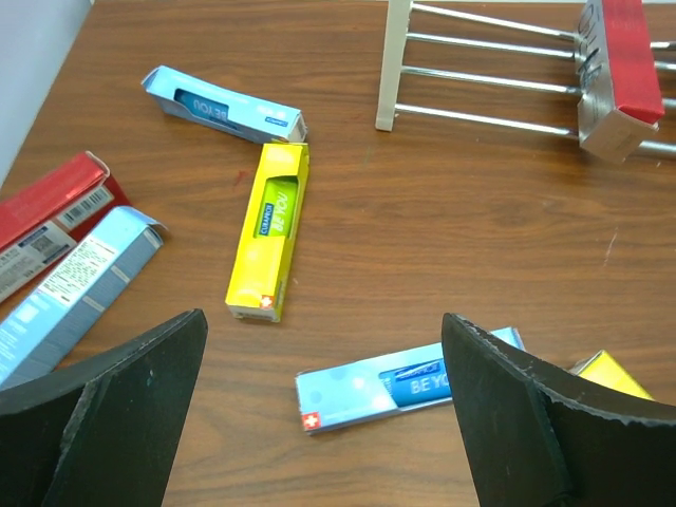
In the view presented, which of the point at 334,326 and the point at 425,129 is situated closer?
the point at 334,326

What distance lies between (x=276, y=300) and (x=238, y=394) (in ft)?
0.25

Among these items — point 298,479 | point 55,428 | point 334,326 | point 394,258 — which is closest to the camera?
point 55,428

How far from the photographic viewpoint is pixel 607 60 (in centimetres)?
36.4

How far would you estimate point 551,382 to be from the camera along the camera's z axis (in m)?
0.09

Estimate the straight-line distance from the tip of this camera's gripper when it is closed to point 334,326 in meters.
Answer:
0.19

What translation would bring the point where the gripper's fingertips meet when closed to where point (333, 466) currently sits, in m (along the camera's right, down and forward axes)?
(0.000, 0.122, 0.138)

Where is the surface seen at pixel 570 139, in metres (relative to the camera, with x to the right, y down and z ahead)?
(0.234, -0.121, 0.423)

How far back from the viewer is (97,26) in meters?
0.51

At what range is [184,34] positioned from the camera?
0.50 meters

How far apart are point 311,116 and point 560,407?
41.4 centimetres

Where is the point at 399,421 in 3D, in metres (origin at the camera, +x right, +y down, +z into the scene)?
(0.040, 0.120, 0.299)

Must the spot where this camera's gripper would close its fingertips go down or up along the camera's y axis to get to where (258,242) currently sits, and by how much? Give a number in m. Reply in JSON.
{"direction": "up", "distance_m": 0.036}

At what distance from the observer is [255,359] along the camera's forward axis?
32.1 cm

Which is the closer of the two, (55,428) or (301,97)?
(55,428)

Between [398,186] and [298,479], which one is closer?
[298,479]

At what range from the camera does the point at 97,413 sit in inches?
3.31

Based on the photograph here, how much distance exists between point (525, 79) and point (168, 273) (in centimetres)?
43.2

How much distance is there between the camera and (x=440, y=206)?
15.19 inches

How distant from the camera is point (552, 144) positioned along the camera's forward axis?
421 millimetres

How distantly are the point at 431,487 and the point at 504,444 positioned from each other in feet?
0.72

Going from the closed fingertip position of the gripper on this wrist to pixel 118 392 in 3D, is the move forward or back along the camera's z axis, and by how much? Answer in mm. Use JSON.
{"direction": "back", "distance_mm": 57}

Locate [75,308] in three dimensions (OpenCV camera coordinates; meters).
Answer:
(-0.205, 0.039, 0.310)

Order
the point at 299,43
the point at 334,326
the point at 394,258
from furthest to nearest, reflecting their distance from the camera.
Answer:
1. the point at 299,43
2. the point at 394,258
3. the point at 334,326

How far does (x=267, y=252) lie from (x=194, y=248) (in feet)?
0.28

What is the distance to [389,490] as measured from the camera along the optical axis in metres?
0.28

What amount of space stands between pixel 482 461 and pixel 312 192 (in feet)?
1.04
